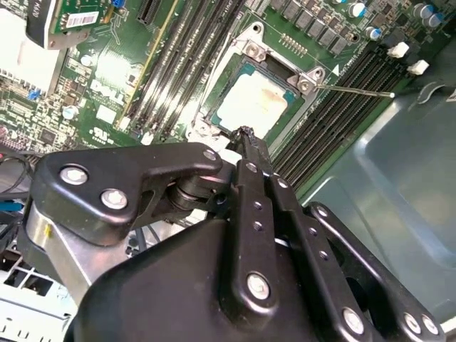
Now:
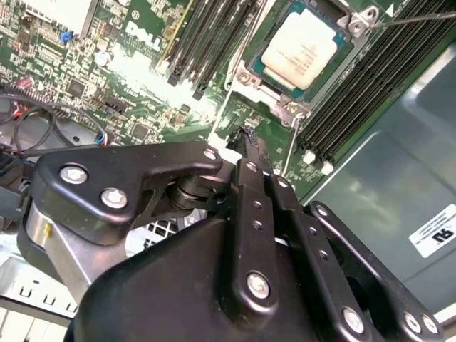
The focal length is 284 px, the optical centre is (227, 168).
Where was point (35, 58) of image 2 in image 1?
[7, 111]
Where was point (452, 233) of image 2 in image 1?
hidden
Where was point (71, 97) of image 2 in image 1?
[43, 145]
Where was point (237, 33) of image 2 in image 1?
[194, 90]
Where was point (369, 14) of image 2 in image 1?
[317, 73]
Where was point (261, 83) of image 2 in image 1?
[220, 134]
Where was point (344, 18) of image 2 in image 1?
[293, 78]
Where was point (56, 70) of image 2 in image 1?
[28, 121]
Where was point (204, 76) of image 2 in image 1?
[166, 127]
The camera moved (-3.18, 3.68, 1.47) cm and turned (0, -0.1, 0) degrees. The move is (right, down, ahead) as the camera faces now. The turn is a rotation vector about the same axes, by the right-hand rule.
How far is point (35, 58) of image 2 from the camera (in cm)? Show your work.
Same point in image 1: (7, 111)
Lens distortion: small
With the camera's turn undone = (7, 111) rotated by (0, 0.1, 0) degrees = (8, 111)
Shift in y = 111 - 58 = 53 px
Pixels from centre = 111 - 168 = -57 px
Depth = (focal length * move down - pixels from centre * move ahead) / shift = (284 * 3.68 - (-57) * 1.47) / 53 = (1045.12 - (-83.79)) / 53 = 1128.91 / 53 = 21.3 cm
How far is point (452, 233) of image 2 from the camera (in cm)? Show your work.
Same point in image 1: hidden, so can't triangulate
Depth ≈ 14.5 cm
